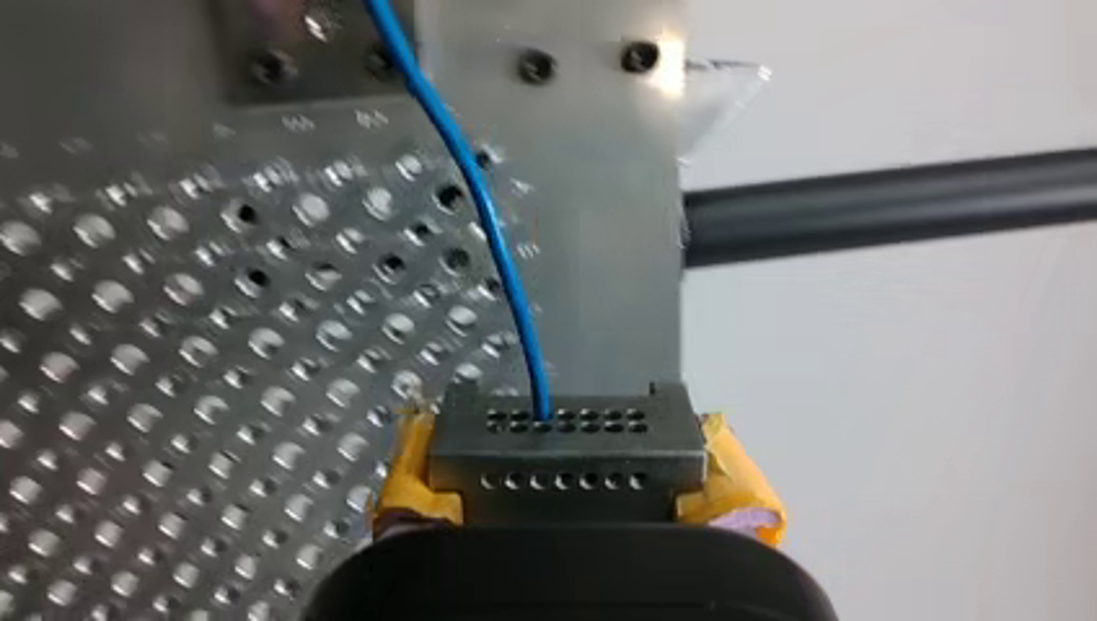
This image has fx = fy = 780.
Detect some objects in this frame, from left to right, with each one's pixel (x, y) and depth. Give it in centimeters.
- perforated metal plate: [216, 316]; 23.6 cm
- black tube: [971, 197]; 29.1 cm

